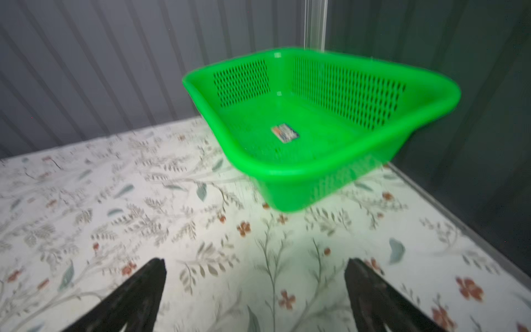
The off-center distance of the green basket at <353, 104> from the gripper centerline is 0.167 m right.
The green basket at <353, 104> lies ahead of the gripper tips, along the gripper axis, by 0.256 m.
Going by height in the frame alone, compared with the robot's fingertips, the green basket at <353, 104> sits higher.
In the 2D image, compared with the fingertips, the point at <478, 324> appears lower.
